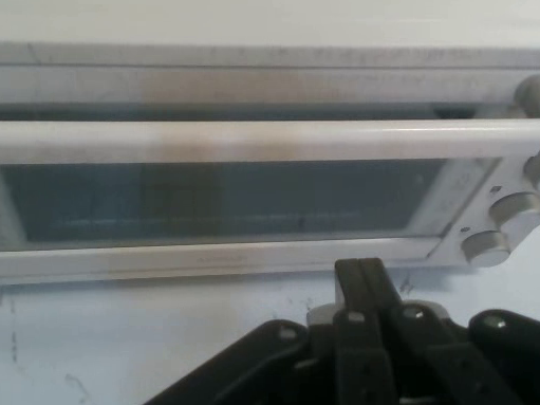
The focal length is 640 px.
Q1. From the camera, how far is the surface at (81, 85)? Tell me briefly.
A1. Looks like 36.1 cm.

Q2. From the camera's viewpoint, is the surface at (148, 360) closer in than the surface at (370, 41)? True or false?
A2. false

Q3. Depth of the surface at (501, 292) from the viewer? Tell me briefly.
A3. Approximately 64.3 cm.

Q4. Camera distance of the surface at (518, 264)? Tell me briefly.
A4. It's about 66.4 cm away.

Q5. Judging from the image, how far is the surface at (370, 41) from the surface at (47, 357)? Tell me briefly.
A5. Best guess: 37.8 cm.

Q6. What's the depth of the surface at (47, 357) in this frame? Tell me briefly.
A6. It's about 54.5 cm away.

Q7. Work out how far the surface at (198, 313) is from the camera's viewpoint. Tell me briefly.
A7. Depth: 58.4 cm.

